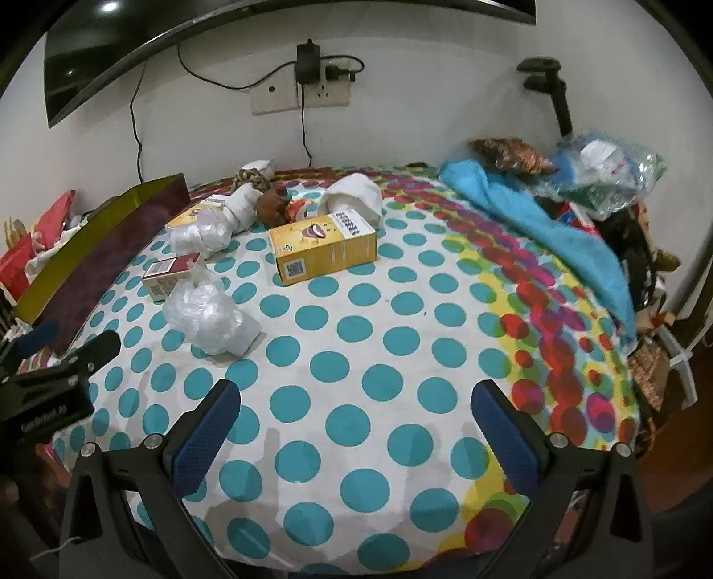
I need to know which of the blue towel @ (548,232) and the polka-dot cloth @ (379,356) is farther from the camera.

The blue towel is deeper.

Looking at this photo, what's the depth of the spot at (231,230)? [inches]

It's roughly 10.3 in from the lens.

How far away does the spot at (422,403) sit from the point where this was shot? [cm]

Somewhere near 14.9 cm.

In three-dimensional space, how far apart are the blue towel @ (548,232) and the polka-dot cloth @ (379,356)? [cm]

That's roughly 24.1 cm.

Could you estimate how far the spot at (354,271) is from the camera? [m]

Around 0.236 m.

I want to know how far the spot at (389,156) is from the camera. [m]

About 0.442 m.

